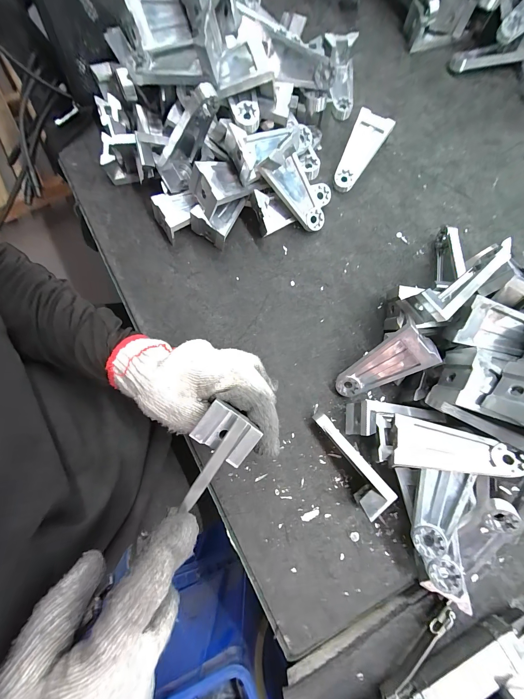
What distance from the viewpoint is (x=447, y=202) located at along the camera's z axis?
334mm

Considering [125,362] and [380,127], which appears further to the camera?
[380,127]

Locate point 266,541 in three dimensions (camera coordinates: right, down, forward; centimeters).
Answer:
(0.5, 18.9, 26.4)

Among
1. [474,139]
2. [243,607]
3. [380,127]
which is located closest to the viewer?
[380,127]

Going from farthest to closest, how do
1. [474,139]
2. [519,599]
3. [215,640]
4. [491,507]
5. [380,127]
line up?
1. [215,640]
2. [474,139]
3. [380,127]
4. [519,599]
5. [491,507]

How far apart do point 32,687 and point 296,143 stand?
41.8 cm

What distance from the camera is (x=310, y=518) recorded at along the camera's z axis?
0.877ft

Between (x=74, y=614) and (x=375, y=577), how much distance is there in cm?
24.8

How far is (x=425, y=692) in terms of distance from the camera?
8.52 inches

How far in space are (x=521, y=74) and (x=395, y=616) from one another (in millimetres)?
673

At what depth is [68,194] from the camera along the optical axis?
1.15 metres

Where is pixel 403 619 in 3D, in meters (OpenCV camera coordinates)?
(0.129, 0.247, 0.245)

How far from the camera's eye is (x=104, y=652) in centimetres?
13.8

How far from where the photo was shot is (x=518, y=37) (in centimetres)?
34.6

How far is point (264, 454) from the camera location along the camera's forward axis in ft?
0.70

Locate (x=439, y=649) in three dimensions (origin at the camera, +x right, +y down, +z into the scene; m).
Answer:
(0.158, 0.267, 0.239)

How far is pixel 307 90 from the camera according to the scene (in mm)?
316

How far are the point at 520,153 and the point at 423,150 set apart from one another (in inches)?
5.00

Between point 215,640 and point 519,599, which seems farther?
point 215,640

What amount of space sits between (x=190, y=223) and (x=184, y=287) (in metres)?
0.07

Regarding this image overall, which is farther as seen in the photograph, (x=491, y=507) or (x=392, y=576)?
(x=392, y=576)

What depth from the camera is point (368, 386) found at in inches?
10.59

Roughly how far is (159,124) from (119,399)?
326 mm
